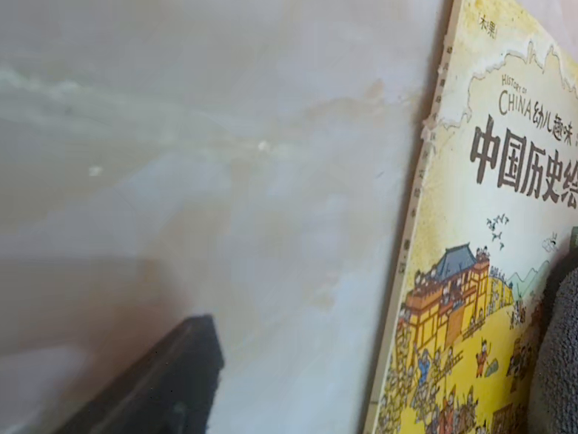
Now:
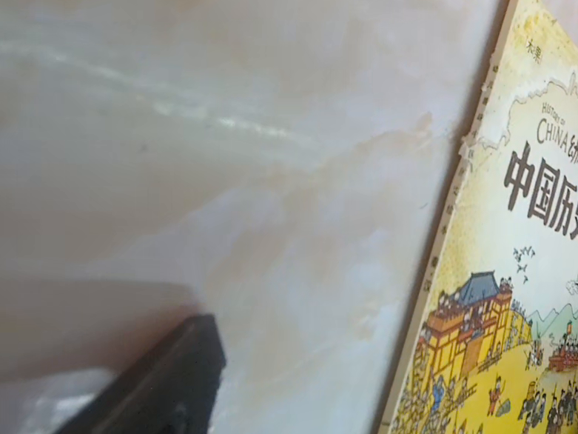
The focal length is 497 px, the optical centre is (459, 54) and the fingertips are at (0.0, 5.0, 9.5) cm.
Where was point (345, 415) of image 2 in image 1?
[309, 386]
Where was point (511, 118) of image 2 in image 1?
[470, 96]
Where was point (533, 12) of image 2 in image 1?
out of view
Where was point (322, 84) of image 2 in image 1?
[262, 50]
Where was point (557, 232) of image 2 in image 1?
[529, 197]
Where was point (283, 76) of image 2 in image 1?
[219, 43]
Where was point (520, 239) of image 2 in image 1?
[492, 209]
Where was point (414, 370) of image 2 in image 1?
[397, 349]
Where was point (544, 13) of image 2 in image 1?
out of view
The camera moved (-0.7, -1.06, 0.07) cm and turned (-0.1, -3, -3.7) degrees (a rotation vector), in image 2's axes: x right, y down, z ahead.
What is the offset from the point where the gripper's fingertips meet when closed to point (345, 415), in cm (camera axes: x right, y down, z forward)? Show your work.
Match in image 1: (309, 386)
Lens distortion: small
With the camera's turn undone = (309, 386) rotated by (0.1, 3, 3.7) degrees = (317, 370)
Shift in y = 370 − 415 = -45 px
Pixels from centre = 370 − 54 = 316 px
Depth = (focal length × move down − pixels from centre × move ahead) / shift = (497 × (-1.06) − 316 × 0.07) / (-45) = (-526.82 − 22.12) / (-45) = -548.94 / (-45) = 12.2 cm
Right of the camera ≈ -2.8 cm
Down from the camera ≈ 8.3 cm
From the fingertips = (right, down, depth) − fingertips = (-2.8, 8.3, 12.2) − (0.0, 5.0, 9.5) = (-2.8, 3.3, 2.7) cm
Would closing now pinch that exact spot? no
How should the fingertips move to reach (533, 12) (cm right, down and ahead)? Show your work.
Match in image 1: out of view, so can't triangulate
Depth ≈ 18.7 cm
Right of the camera = (x − centre x) × depth / focal length = (533 − 459) × 18.7 / 497 = 2.8 cm
Down from the camera = (y − centre y) × depth / focal length = (12 − 54) × 18.7 / 497 = -1.6 cm
From the fingertips = (right, down, depth) − fingertips = (2.8, -1.6, 18.7) − (0.0, 5.0, 9.5) = (2.8, -6.6, 9.2) cm
Would closing now pinch that exact spot? no
